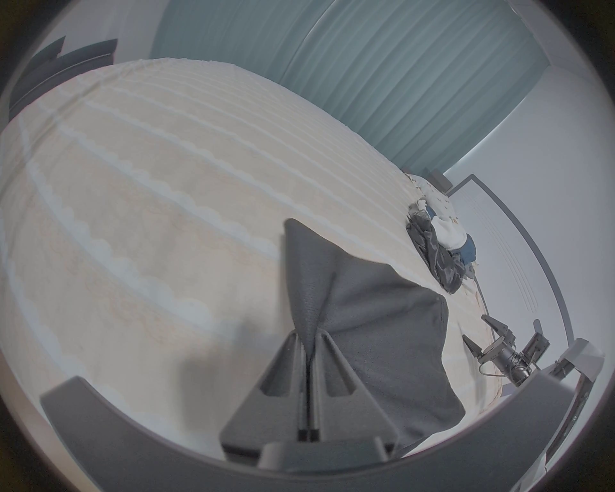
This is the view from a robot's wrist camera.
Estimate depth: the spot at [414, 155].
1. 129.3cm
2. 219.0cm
1.

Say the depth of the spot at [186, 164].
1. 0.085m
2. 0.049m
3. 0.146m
3.

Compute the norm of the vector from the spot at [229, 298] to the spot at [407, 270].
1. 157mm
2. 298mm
2.

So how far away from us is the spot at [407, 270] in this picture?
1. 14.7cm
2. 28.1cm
2.

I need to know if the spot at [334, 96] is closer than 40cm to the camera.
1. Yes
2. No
2.

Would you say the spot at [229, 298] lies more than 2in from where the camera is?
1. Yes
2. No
1.

